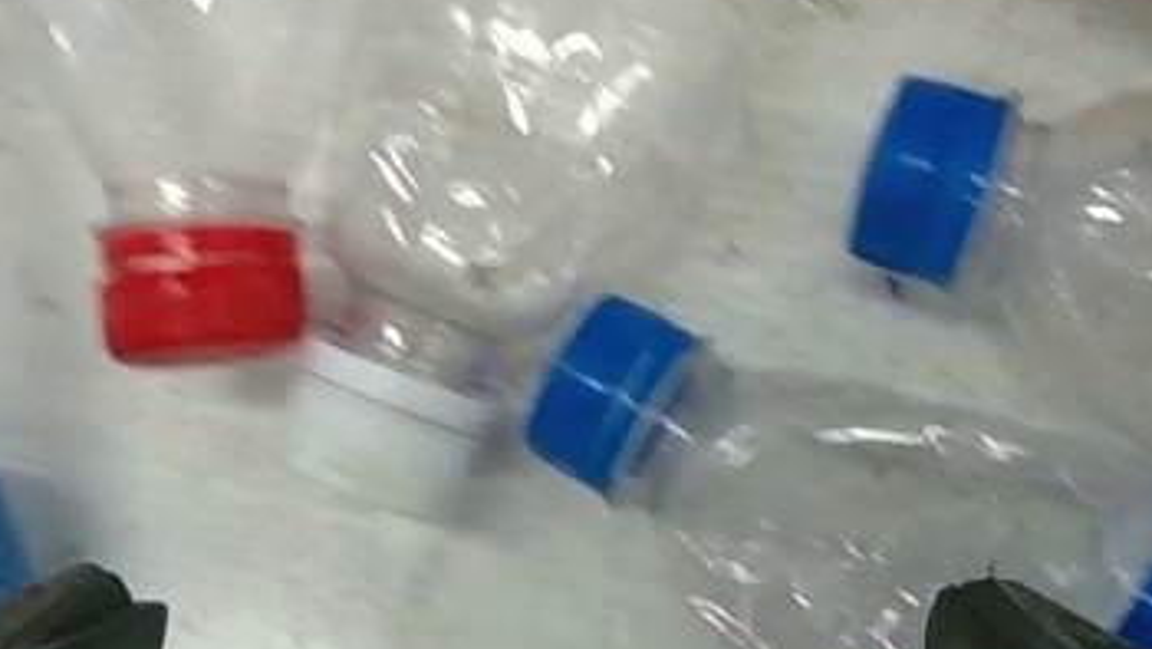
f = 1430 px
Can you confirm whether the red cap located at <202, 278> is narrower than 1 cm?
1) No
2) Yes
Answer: 1
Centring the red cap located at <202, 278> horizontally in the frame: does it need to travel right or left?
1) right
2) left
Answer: 1
